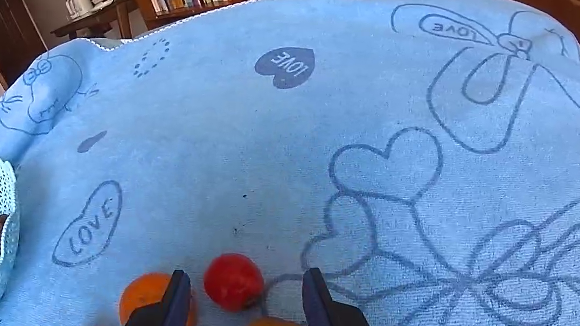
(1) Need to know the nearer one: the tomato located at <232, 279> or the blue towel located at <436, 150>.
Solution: the tomato
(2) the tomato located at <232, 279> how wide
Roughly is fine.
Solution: around 0.03 m
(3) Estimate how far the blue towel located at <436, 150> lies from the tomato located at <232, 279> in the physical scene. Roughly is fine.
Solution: around 0.15 m
